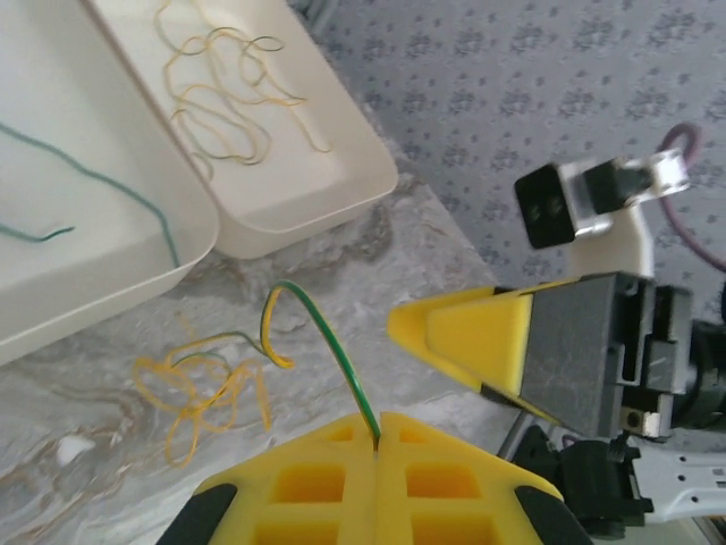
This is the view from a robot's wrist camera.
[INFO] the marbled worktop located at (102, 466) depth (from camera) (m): 0.317
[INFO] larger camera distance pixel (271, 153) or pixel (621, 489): pixel (271, 153)
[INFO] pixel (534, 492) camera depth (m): 0.062
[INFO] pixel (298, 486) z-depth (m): 0.073
